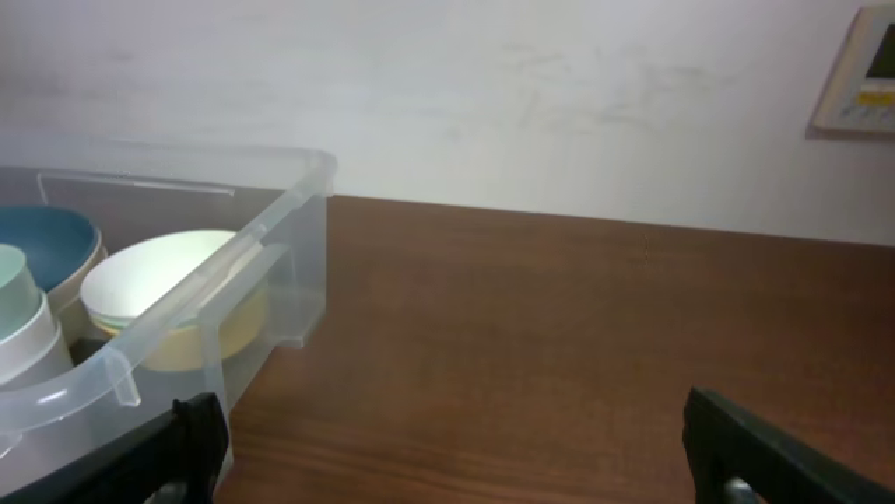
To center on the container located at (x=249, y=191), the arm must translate left.
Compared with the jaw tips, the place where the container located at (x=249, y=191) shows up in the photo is higher.
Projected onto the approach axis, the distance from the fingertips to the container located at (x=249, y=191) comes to 30cm.
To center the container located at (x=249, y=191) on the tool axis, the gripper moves 17cm to the left and 4cm down.
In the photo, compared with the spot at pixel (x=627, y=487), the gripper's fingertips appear higher.
